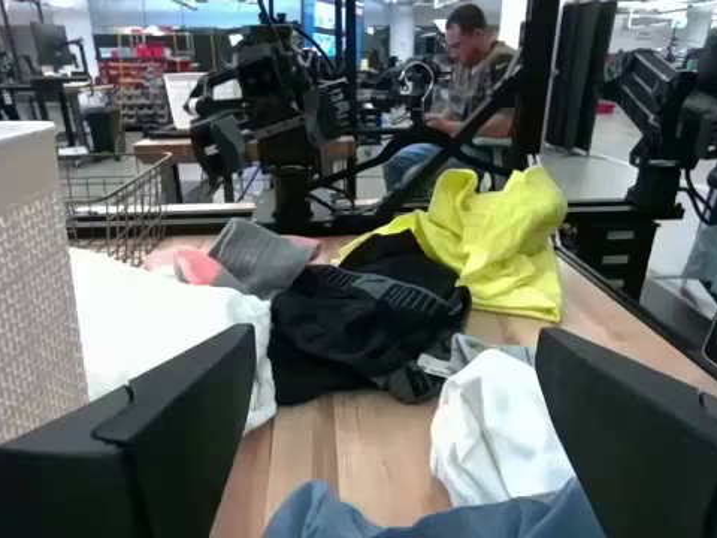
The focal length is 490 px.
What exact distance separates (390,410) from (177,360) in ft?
1.039

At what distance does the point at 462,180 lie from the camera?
2.011 ft

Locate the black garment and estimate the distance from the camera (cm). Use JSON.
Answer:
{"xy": [353, 323], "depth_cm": 42.1}

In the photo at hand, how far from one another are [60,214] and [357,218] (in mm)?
593

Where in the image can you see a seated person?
(466, 75)

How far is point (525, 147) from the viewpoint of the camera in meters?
0.784

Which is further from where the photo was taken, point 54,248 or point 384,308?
point 384,308

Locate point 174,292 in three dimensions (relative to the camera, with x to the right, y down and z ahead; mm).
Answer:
(-156, 20, 409)

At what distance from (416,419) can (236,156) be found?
34.1cm

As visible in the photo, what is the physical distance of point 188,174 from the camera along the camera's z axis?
88.50 inches

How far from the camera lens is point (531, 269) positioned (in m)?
0.553

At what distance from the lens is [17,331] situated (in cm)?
19.2

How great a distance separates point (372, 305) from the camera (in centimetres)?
43.8

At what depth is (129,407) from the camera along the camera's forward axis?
0.218 ft

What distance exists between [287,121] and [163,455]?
0.543 meters

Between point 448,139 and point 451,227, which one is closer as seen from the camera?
point 451,227

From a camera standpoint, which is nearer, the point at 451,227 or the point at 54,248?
the point at 54,248

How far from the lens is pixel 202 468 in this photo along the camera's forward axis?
0.078 m

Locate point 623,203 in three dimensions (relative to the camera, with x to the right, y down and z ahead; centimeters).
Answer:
(52.3, -12.8, 95.2)
